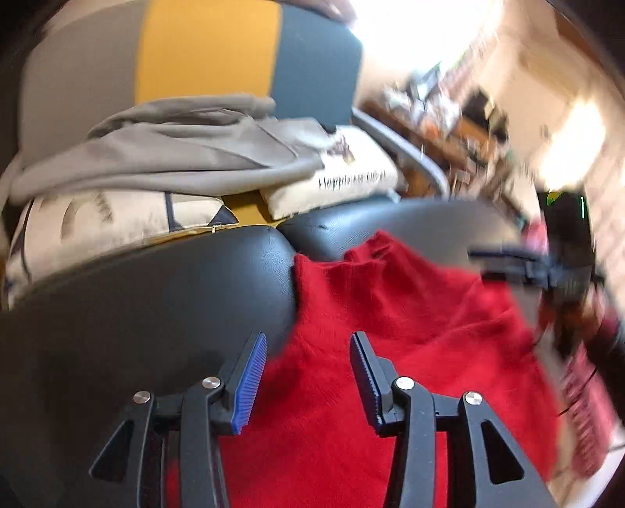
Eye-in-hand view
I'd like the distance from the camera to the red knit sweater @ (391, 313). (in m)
Around 0.196 metres
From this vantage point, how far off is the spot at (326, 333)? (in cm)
Around 17.5 centimetres
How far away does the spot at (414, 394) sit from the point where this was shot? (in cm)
Around 6.9 centimetres
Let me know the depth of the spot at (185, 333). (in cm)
Around 16.3 centimetres
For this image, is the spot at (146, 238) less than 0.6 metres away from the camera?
Yes
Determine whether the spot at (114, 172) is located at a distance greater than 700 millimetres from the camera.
No
